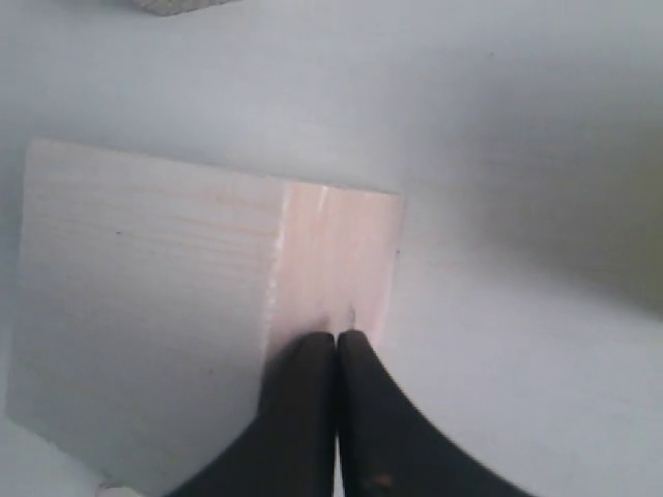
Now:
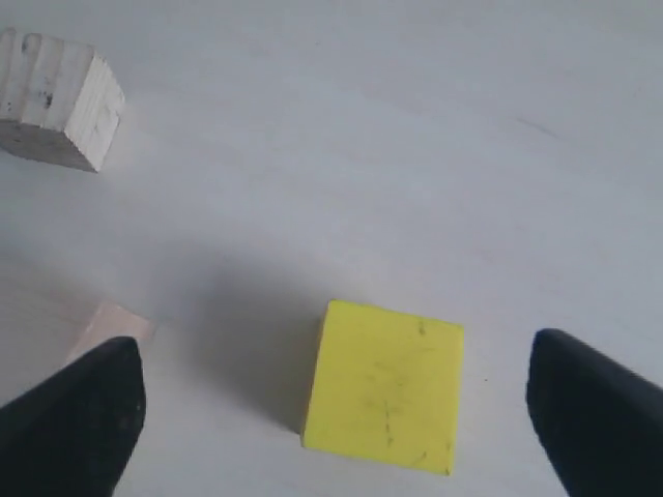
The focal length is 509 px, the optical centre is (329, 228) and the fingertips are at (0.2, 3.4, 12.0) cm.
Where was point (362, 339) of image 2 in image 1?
out of view
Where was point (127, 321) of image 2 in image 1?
[355, 205]
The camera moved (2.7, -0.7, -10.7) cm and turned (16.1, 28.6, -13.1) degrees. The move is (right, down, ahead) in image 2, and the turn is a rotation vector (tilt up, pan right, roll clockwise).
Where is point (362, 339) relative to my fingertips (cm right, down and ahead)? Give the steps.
In image 1: out of view, so can't triangulate
Estimated depth ≈ 21.5 cm
Right of the camera = (x - centre x) * depth / focal length = (362 - 329) * 21.5 / 509 = 1.4 cm
Down from the camera = (y - centre y) * depth / focal length = (339 - 228) * 21.5 / 509 = 4.7 cm
From the fingertips = (right, down, depth) - fingertips = (1.4, 4.7, 21.5) - (0.2, 3.4, 12.0) = (1.2, 1.3, 9.5) cm
Between the fingers? no
